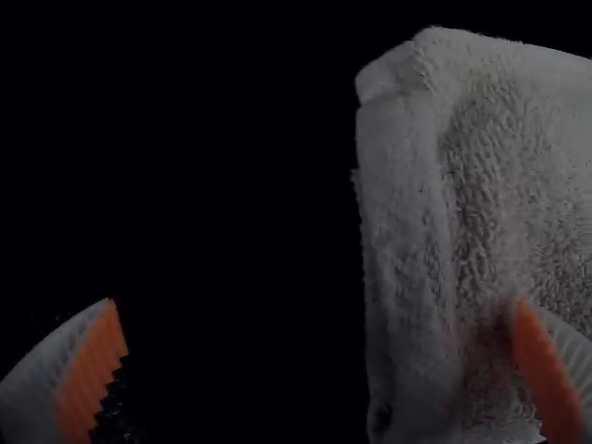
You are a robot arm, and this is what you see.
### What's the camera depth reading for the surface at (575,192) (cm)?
12.3 cm

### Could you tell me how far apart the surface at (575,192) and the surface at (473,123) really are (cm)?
3.6 cm

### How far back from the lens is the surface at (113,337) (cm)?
11.6 cm

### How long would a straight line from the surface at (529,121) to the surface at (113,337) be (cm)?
12.0 cm

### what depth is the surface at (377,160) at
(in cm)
11.5 cm

